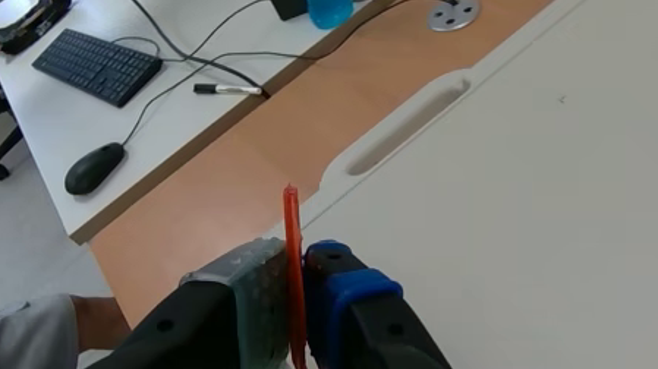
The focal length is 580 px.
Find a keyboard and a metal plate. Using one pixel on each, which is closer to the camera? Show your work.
Keyboard: pixel (112, 72), depth ~ 100.9 cm
Metal plate: pixel (447, 18), depth ~ 79.2 cm
Comparison: 79.2 < 100.9
Answer: metal plate
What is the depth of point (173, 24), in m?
1.065
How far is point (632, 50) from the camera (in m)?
0.353
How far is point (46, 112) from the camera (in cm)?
104.6
